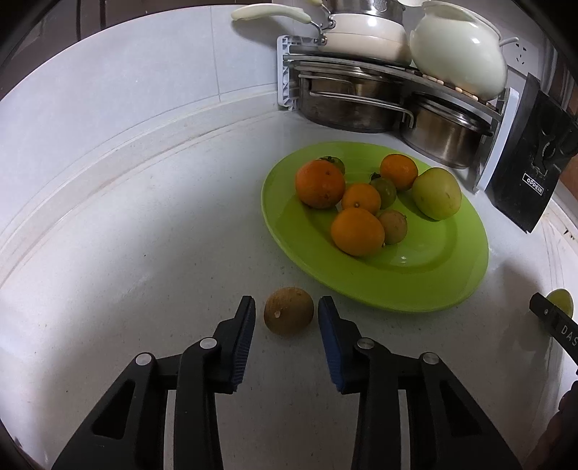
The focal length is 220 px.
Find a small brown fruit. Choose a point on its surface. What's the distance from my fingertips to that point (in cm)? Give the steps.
Where the fingertips would meet: at (286, 302), depth ≈ 13.1 cm
Small brown fruit: at (289, 307), depth ≈ 11.3 cm
Ahead = object depth - fingertip depth = 11.3 - 13.1 = -1.8 cm
Right of the fingertips ≈ 0.2 cm
Down from the fingertips ≈ -0.2 cm
Total distance = sqrt(ahead^2 + right^2 + down^2) = sqrt((-1.8)^2 + 0.2^2 + (-0.2)^2) = 1.8 cm
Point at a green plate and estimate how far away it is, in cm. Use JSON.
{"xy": [438, 265], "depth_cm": 14.4}
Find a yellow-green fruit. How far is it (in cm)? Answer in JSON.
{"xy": [436, 193], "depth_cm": 15.7}
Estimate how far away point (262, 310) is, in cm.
13.6
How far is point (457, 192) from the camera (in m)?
0.153
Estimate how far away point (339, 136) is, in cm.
31.5
